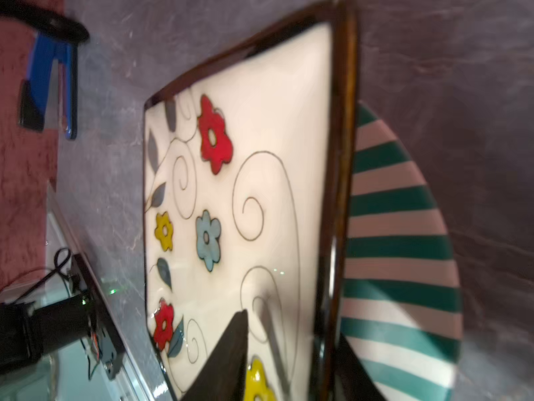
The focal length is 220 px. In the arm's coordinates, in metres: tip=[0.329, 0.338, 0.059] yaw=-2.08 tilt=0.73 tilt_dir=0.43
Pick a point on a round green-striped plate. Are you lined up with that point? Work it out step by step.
Round green-striped plate: pixel (395, 243)
Spot straight below the gripper: (284, 320)
Error right in the picture ≈ 0.037 m
Error up in the picture ≈ 0.030 m
Picture right, in the arm's axes = (cos(yaw), sin(yaw)) = (cos(-2.08), sin(-2.08)) = (-0.487, -0.873)
Picture up, in the arm's axes = (-sin(yaw), cos(yaw)) = (0.873, -0.487)
Move = error right × picture right + error up × picture up = 0.037 × (-0.487, -0.873) + 0.030 × (0.873, -0.487) = (0.008, -0.047) m
Target = tip + move = (0.329, 0.338) + (0.008, -0.047) = (0.337, 0.291) m
Length of the move = √(0.008² + (-0.047)²) = 0.048 m
Lined up (within 0.02 m)? 0.048 ≥ 0.02, so no
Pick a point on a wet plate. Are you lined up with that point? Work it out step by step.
Wet plate: pixel (256, 174)
Spot straight below the gripper: (284, 320)
Error right in the picture ≈ -0.017 m
Error up in the picture ≈ 0.059 m
Picture right, in the arm's axes = (cos(yaw), sin(yaw)) = (cos(-2.08), sin(-2.08)) = (-0.487, -0.873)
Picture up, in the arm's axes = (-sin(yaw), cos(yaw)) = (0.873, -0.487)
Move = error right × picture right + error up × picture up = -0.017 × (-0.487, -0.873) + 0.059 × (0.873, -0.487) = (0.060, -0.014) m
Target = tip + move = (0.329, 0.338) + (0.060, -0.014) = (0.389, 0.324) m
Length of the move = √(0.060² + (-0.014)²) = 0.062 m
Lined up (within 0.02 m)? 0.062 ≥ 0.02, so no
